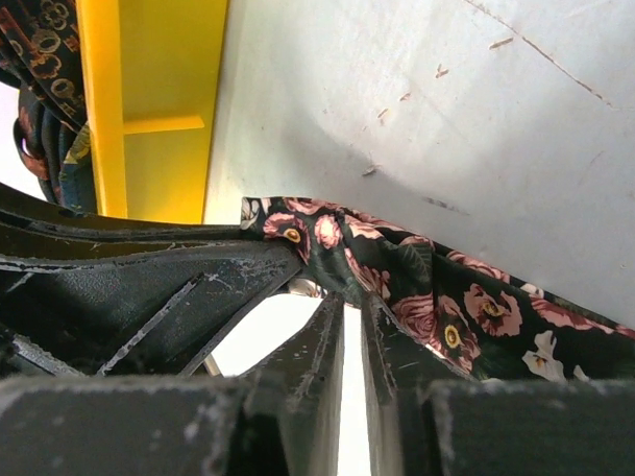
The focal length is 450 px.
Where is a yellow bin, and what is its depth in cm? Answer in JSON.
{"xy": [151, 34], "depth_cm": 18.2}
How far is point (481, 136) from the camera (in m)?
0.12
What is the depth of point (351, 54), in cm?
14.9
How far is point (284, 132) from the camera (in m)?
0.19
